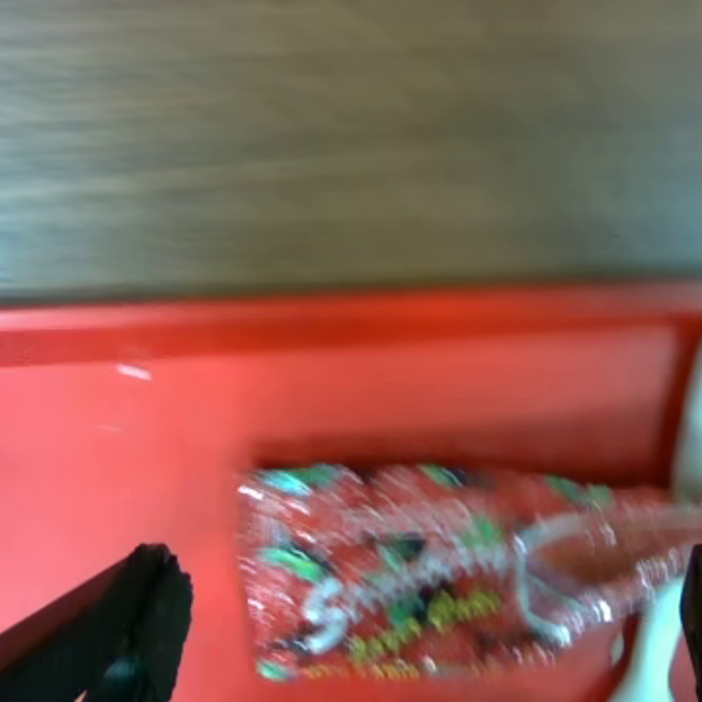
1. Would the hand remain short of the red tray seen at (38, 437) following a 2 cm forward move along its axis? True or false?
True
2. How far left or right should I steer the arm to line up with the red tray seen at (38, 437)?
0.085 m to the left
